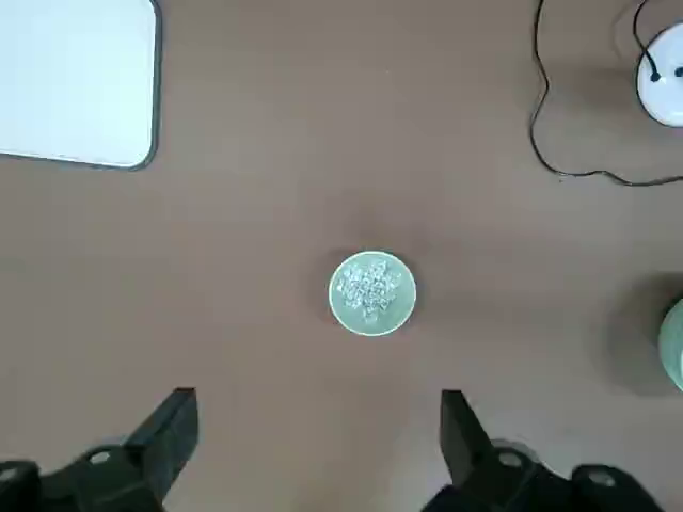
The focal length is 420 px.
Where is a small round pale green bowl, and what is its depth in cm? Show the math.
Position in the image: (399, 309)
Edges: (329, 293), (415, 293)
Size in the image = 415 − 329 = 86 px
Physical size ≈ 12.6 cm
Distance = focal length × physical size / size in the image = 420 × 12.6 / 86 = 61.5 cm
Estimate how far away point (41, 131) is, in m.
0.586
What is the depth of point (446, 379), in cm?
64.8
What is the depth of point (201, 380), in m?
0.650
